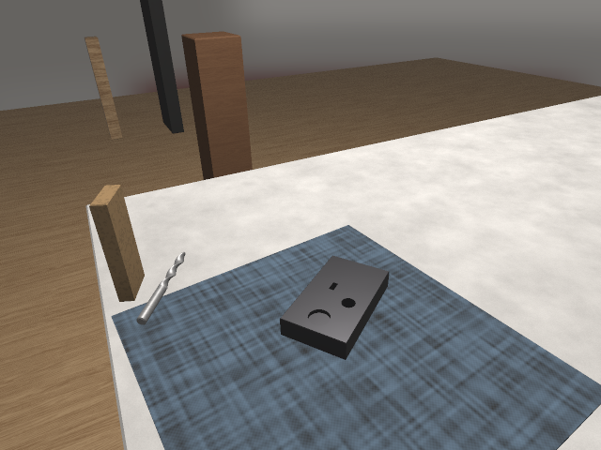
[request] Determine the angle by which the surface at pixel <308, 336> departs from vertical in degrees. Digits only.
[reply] 0
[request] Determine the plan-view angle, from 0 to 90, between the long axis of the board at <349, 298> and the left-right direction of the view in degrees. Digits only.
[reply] 61
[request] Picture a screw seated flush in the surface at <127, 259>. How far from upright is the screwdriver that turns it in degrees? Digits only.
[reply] 89
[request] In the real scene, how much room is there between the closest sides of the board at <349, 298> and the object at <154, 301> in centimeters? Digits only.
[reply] 11.3
